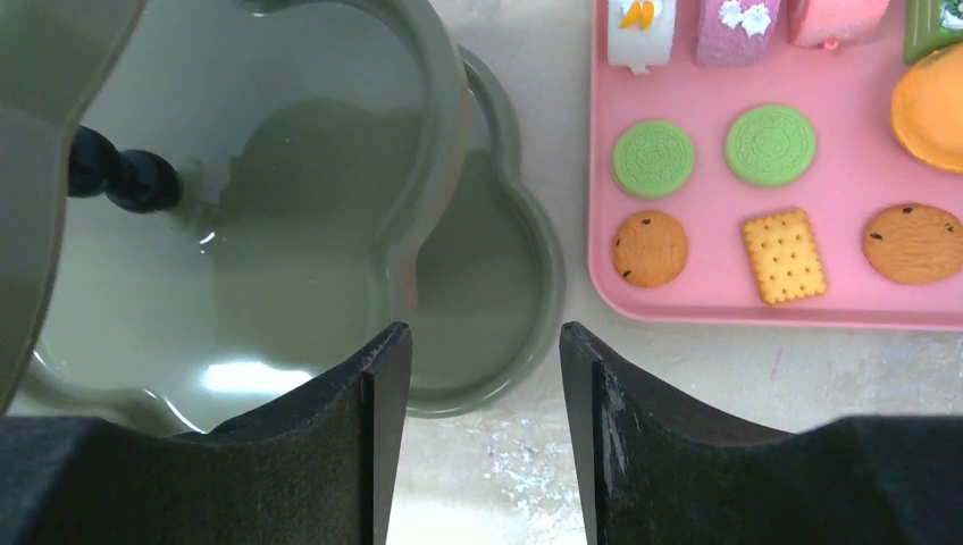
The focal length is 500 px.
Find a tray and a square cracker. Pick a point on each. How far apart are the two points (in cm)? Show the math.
Tray: pixel (864, 176), depth: about 25.9 cm
Square cracker: pixel (777, 235), depth: about 26.0 cm
Offset in the image plane: about 5.7 cm
Depth offset = 26.0 - 25.9 = 0.1 cm
Distance = sqrt(offset in the image plane^2 + depth offset^2) = sqrt(5.7^2 + 0.1^2) = 5.7 cm
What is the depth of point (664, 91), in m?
0.29
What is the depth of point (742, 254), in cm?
27.2
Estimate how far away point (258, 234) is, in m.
0.20
